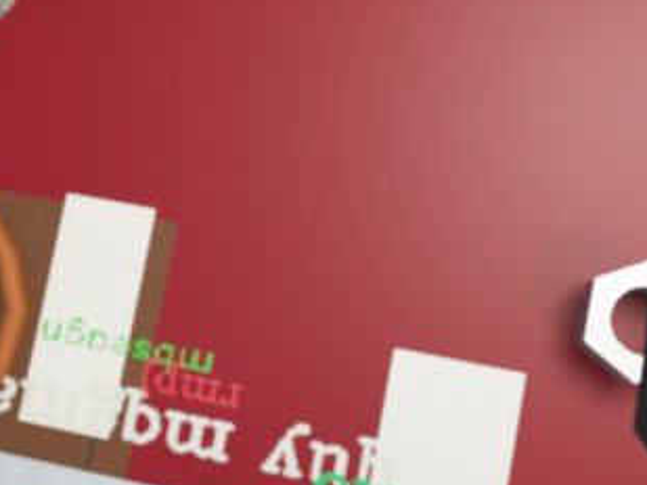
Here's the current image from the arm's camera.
**Question:** How far does the nut at (597,308) lie from the point of view of this shot?
**Answer:** about 25.6 centimeters

**Question:** How far does the spot at pixel (367,47) lie from the point of view of this shot?
**Answer:** about 27.9 centimeters

**Question:** How far does the spot at pixel (199,74) lie from the point of view of this shot?
**Answer:** about 28.0 centimeters

**Question:** How far does the spot at pixel (635,24) lie from the point of view of this shot?
**Answer:** about 27.7 centimeters

**Question:** How far does the spot at pixel (539,118) lie from the point of view of this shot?
**Answer:** about 27.5 centimeters

**Question:** How far does the spot at pixel (426,306) lie from the point of view of this shot?
**Answer:** about 27.0 centimeters

**Question:** Distance between the spot at pixel (539,118) and the spot at pixel (199,74) please
**Answer:** about 8.9 centimeters

**Question:** depth from camera for the spot at pixel (558,410)
**Answer:** about 26.6 centimeters

